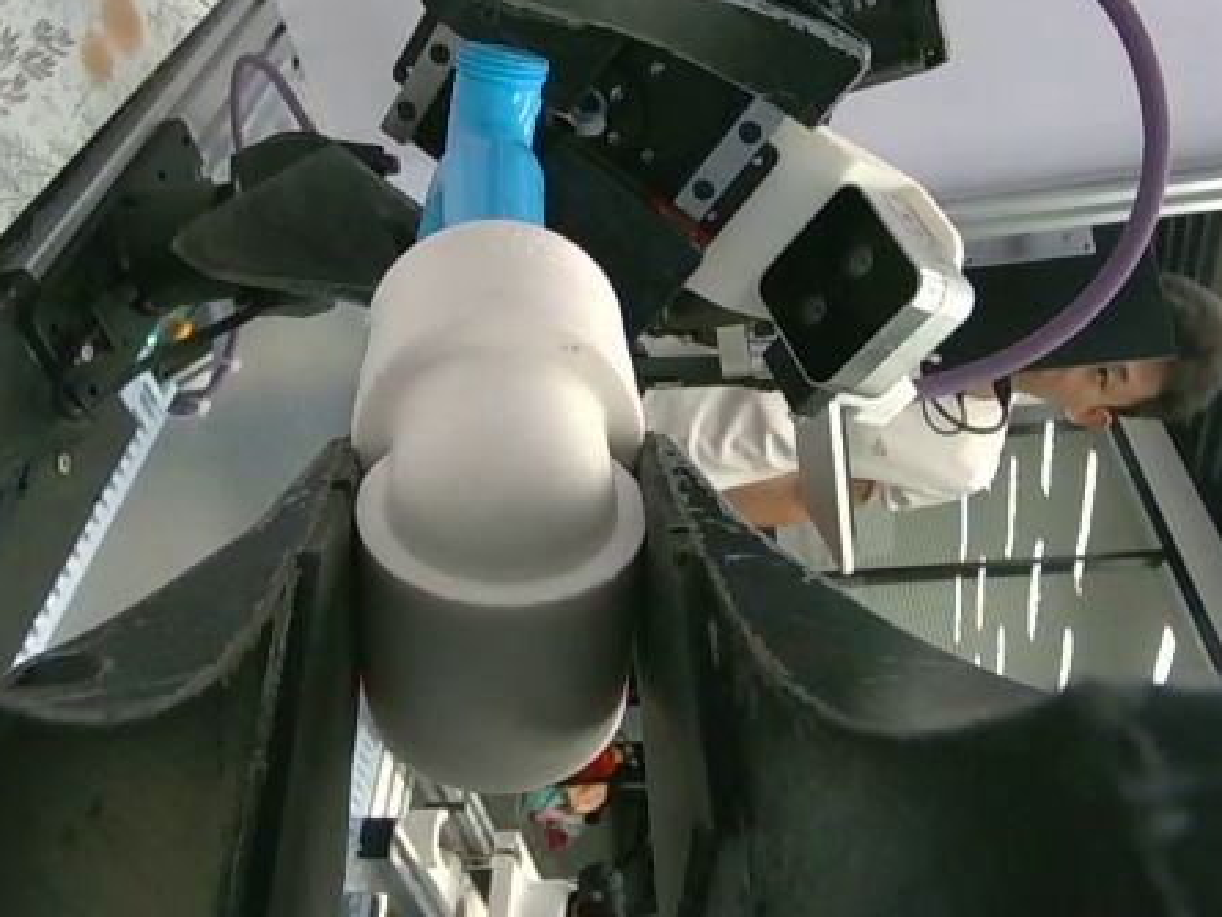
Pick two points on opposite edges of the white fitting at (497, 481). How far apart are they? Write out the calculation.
Real size ~ 7.0 cm
Edges: (497, 221), (497, 792)
Apparent size = 792 - 221 = 571 px
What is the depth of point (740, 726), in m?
0.080
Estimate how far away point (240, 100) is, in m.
0.726
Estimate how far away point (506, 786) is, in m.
0.124
